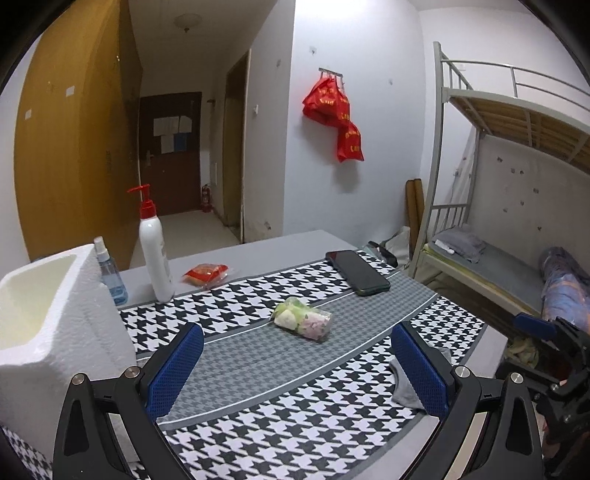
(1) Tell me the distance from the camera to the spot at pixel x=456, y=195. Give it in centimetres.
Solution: Roughly 176.9 cm.
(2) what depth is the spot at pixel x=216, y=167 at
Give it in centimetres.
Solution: 291.1 cm.
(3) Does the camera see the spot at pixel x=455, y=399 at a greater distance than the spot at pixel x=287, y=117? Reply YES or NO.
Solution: NO
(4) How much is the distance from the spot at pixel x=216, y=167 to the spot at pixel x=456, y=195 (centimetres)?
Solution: Roughly 302.1 cm in a straight line.
